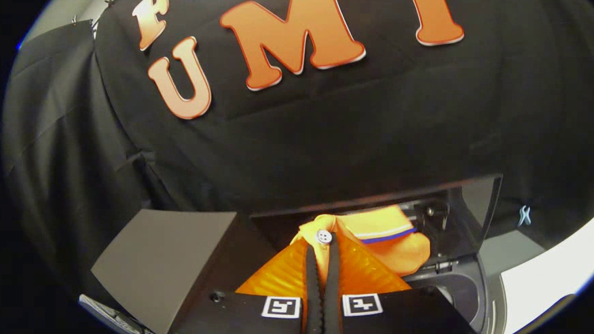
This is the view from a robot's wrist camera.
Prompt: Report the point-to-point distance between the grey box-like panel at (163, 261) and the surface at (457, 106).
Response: 92.7 centimetres

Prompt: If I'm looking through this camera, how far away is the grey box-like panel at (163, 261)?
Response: 29.9 centimetres

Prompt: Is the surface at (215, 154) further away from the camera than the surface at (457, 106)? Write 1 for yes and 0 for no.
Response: 1

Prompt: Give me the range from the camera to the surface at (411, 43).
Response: 48.1 centimetres

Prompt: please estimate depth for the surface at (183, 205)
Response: 103.7 centimetres

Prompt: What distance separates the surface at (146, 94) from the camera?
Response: 77.0 centimetres

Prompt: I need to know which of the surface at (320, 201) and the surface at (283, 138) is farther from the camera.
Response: The surface at (320, 201)

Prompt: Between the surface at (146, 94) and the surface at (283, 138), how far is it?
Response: 69.6 centimetres

